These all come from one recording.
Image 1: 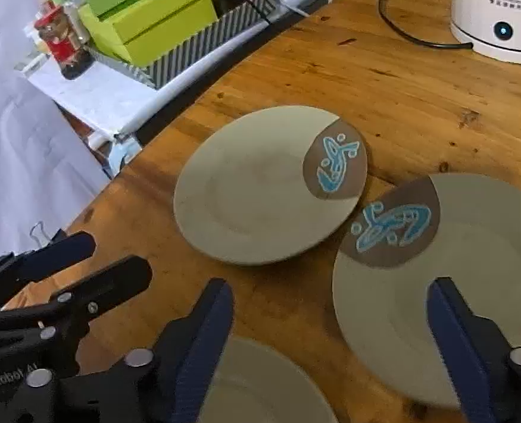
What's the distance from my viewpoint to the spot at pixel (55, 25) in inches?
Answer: about 20.4 inches
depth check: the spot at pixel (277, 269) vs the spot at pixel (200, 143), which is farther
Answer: the spot at pixel (200, 143)
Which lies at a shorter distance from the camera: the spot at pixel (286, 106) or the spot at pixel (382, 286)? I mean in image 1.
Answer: the spot at pixel (382, 286)
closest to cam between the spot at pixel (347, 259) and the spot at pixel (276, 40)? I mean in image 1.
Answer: the spot at pixel (347, 259)
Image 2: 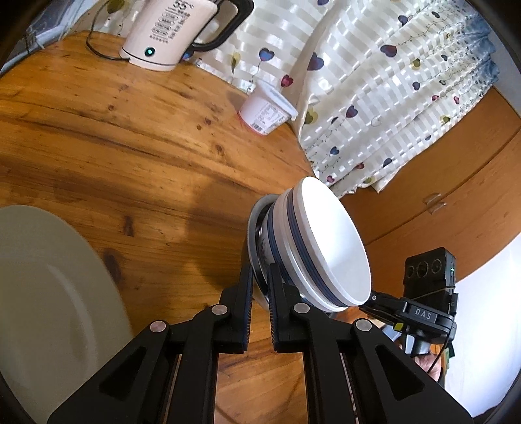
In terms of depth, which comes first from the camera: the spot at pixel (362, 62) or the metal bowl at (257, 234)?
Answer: the metal bowl at (257, 234)
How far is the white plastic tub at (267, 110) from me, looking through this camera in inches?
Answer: about 14.3 inches
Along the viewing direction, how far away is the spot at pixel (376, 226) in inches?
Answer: about 36.6 inches
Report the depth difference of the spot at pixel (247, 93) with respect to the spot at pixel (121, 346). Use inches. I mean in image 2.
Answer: about 18.5 inches
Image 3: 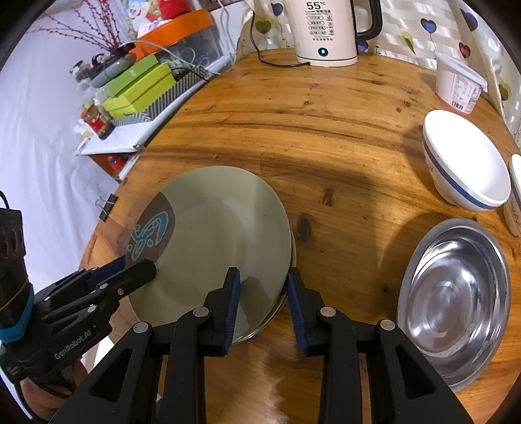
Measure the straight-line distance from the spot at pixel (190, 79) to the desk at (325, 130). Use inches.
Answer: about 17.0 inches
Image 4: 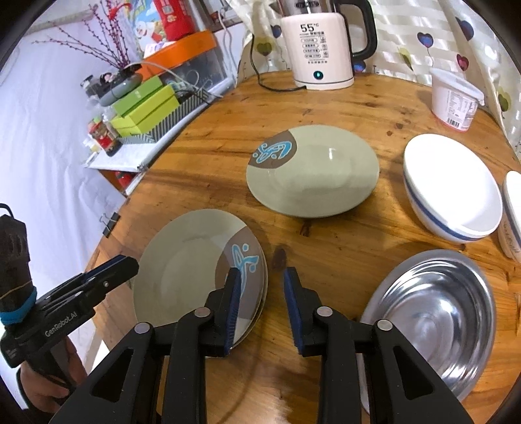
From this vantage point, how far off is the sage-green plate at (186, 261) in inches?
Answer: about 7.9 inches
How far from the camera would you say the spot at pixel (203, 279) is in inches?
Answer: about 7.3 inches
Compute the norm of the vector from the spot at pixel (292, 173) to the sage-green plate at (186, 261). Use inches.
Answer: about 6.0 inches
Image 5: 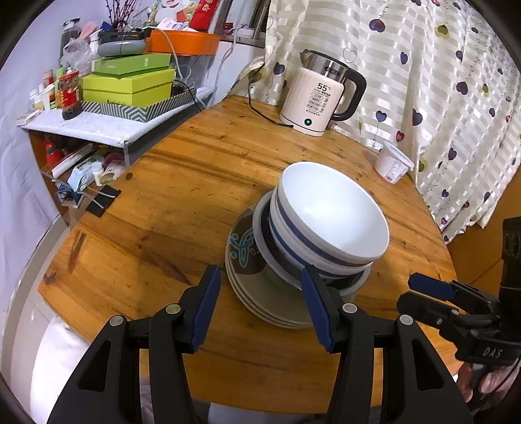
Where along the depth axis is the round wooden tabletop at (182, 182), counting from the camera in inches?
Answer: about 10.4 inches
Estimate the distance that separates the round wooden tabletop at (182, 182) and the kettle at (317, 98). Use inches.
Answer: about 16.2 inches
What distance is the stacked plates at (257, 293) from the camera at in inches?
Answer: about 6.3 inches
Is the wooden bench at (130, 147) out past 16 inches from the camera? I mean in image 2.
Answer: nope
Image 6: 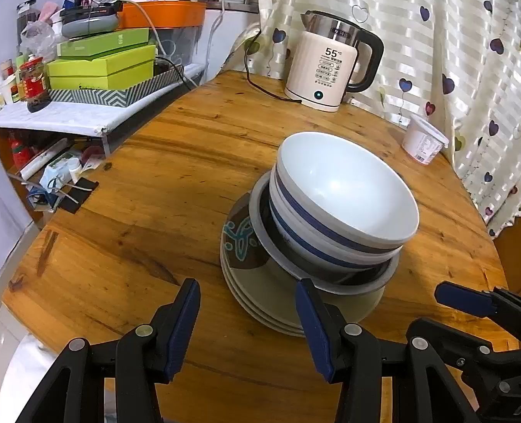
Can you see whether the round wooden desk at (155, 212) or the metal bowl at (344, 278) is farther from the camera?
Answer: the round wooden desk
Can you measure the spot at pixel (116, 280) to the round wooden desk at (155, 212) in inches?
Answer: about 3.2 inches
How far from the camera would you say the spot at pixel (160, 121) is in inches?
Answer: about 13.5 inches
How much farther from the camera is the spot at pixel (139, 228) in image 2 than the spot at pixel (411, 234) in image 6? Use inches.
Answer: 1.0 inches
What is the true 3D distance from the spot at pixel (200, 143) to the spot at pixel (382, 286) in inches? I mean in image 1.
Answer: about 8.9 inches
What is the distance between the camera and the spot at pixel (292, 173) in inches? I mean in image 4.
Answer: about 8.7 inches
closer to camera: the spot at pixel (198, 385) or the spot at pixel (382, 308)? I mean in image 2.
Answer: the spot at pixel (198, 385)
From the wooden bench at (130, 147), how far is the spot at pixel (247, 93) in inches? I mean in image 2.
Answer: about 19.5 inches
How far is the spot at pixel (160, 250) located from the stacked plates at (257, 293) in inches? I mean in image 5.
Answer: about 4.4 inches
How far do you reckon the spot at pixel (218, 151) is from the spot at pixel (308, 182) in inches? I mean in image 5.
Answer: about 8.2 inches
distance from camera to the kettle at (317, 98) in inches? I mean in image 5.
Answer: about 17.3 inches
